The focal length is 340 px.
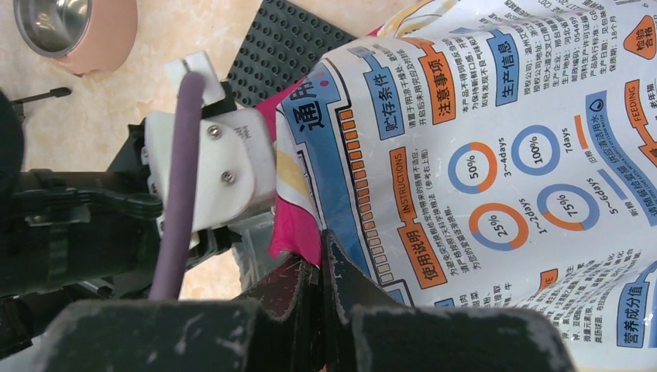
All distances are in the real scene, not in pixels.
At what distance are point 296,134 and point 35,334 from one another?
561 millimetres

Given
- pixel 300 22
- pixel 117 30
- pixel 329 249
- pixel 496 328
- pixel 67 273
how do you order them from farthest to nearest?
pixel 117 30 → pixel 300 22 → pixel 67 273 → pixel 329 249 → pixel 496 328

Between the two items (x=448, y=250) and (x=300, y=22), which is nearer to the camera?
(x=448, y=250)

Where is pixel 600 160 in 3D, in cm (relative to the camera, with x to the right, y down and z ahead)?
(15.7, -1.6, 19.1)

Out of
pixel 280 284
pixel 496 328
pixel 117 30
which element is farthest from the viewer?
pixel 117 30

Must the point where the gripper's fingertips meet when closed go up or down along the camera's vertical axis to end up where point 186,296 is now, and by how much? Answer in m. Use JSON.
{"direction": "down", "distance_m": 0.129}

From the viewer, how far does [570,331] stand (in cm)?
18.3

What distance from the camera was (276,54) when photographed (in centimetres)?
37.9

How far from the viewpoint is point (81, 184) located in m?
0.16

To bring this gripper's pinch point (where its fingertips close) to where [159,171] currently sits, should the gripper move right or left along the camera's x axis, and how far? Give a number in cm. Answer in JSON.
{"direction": "left", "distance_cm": 6.2}

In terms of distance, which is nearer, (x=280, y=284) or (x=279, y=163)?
(x=280, y=284)

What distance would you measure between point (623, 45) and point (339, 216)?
186mm

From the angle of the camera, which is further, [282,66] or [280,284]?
[282,66]

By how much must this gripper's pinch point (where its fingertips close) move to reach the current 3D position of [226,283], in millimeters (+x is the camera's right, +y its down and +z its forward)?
(-130, 104, 289)

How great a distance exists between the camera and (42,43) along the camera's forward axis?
0.44 metres

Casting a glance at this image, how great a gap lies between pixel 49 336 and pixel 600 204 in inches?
9.16

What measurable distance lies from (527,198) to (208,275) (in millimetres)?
391

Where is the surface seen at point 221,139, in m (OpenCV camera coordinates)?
(-0.042, -0.019, 0.132)

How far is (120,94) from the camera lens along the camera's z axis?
463mm

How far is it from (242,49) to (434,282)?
34.5 cm

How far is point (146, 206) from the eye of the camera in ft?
0.53

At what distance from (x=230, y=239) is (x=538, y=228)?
0.17 metres

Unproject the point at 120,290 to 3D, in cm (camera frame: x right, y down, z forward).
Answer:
(-12.2, 6.0, 19.5)

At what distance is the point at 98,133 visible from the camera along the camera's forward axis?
481mm

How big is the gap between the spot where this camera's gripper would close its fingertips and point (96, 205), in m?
0.11

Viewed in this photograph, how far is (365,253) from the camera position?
0.529 feet

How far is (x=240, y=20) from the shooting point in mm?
399
